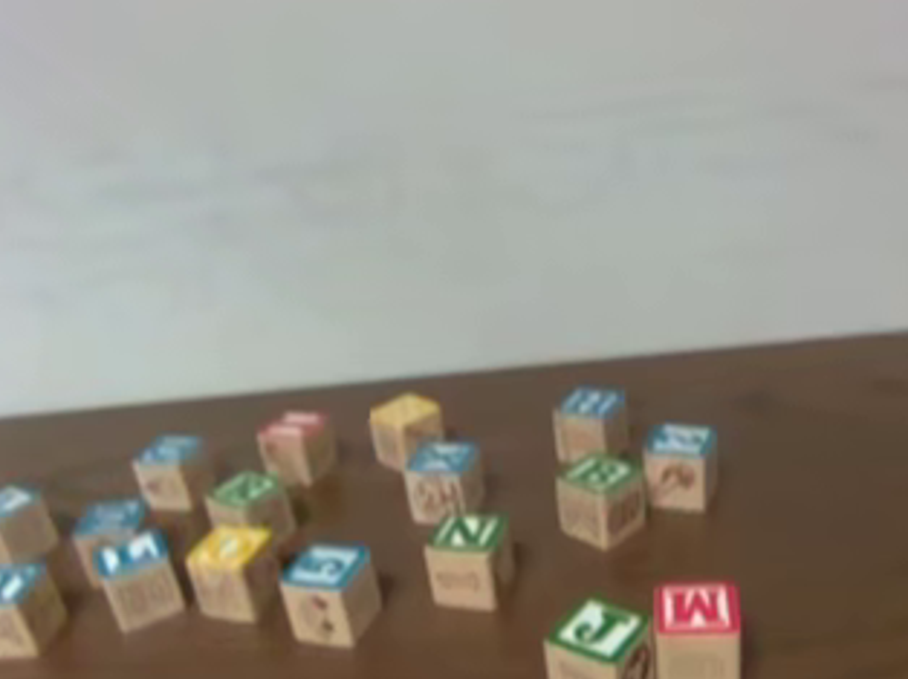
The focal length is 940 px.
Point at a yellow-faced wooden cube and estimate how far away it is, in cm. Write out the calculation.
Position in the image: (235, 553)
Opposite edges: (231, 527), (231, 619)
Span in pixels = 619 - 527 = 92 px
Real span ≈ 4.1 cm
Depth = focal length × real span / span in pixels = 940 × 4.1 / 92 = 41.9 cm
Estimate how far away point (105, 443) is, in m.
0.606
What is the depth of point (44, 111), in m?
0.563
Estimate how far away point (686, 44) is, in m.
0.525
